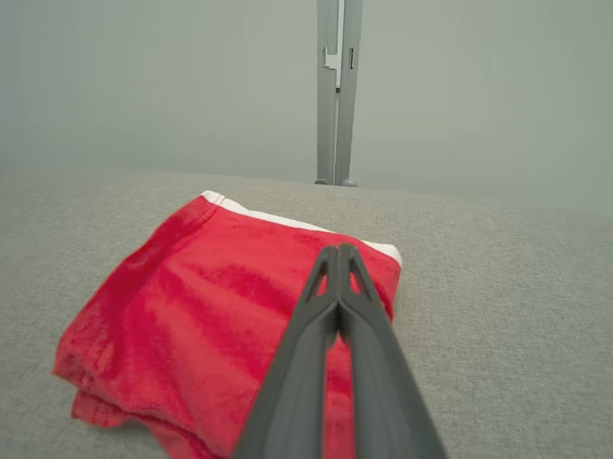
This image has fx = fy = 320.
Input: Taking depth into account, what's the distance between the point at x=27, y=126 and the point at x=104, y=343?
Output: about 94 centimeters
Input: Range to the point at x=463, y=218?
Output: about 35 centimeters
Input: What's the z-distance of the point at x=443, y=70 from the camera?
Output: about 56 centimeters
